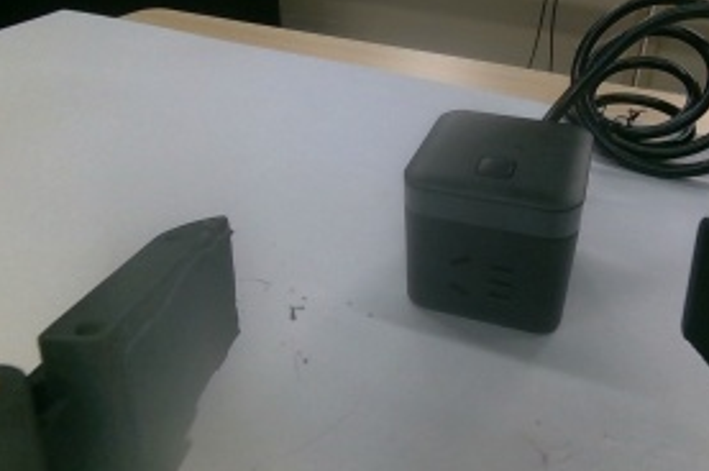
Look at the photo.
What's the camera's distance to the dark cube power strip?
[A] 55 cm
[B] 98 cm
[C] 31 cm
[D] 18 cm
D
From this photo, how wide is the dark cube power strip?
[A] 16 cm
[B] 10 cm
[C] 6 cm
C
